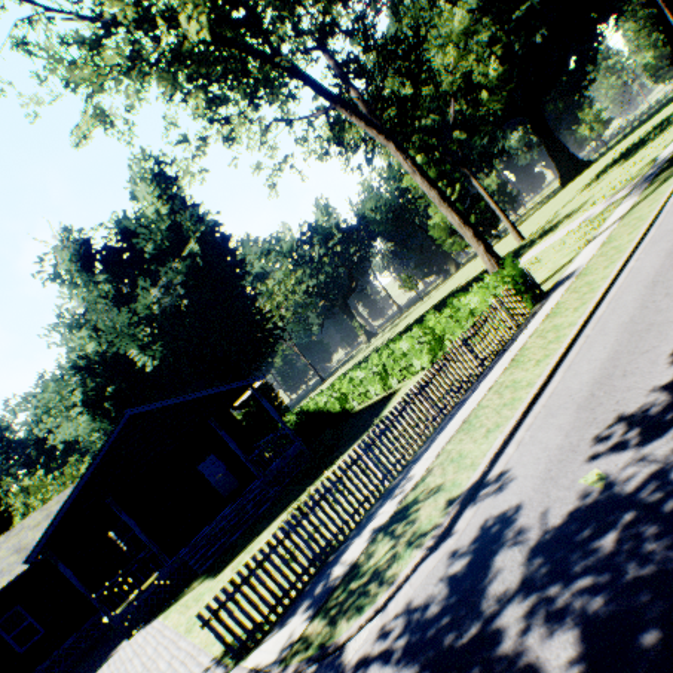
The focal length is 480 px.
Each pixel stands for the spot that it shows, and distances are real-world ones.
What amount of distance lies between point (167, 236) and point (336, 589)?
3276cm

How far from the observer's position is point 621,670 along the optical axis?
334cm

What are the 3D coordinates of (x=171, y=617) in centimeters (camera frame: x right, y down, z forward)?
(-542, 933, 1526)

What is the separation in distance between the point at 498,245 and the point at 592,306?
55.4 meters

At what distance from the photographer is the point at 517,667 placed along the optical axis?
404 cm

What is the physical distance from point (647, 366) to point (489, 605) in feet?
15.6

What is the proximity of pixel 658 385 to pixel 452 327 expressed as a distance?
12.2m

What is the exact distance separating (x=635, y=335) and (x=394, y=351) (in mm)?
13454

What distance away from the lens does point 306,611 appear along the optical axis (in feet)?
26.7

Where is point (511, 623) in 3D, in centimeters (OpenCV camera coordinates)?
(185, 302, 457)

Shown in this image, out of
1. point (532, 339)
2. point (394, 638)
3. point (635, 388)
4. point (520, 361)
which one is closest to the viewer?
point (394, 638)

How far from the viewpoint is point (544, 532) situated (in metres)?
5.52

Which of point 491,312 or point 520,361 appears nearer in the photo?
point 520,361

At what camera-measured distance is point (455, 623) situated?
5194mm

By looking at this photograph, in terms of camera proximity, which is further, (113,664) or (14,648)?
(14,648)

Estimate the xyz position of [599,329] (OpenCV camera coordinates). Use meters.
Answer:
(5.93, -0.14, 10.32)

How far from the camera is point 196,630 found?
1209cm

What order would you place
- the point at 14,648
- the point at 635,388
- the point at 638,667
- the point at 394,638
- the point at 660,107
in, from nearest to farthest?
the point at 638,667 → the point at 394,638 → the point at 635,388 → the point at 14,648 → the point at 660,107

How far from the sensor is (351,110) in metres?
19.4

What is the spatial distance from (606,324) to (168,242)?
1301 inches

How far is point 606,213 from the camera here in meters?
23.4

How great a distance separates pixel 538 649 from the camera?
4052 mm

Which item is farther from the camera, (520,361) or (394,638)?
(520,361)
